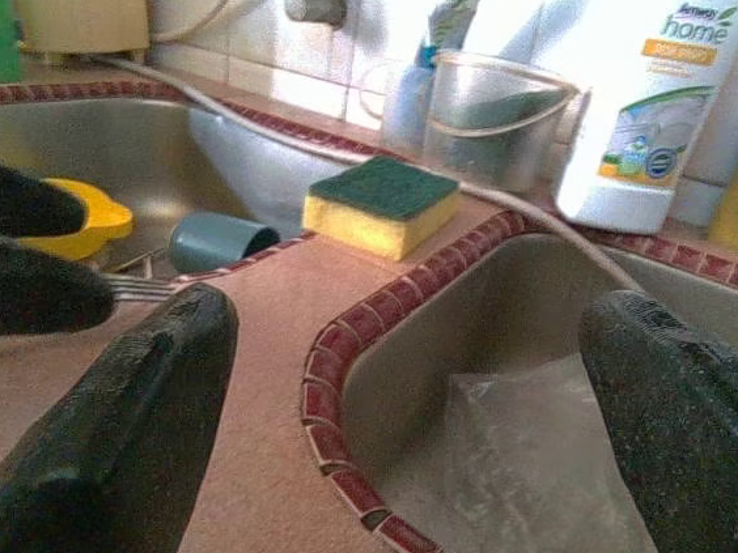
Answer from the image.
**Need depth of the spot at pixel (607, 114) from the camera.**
0.36 metres

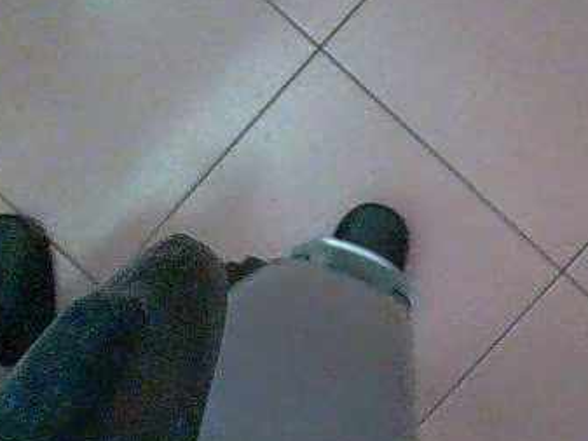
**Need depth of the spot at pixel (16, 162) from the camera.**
0.67 metres

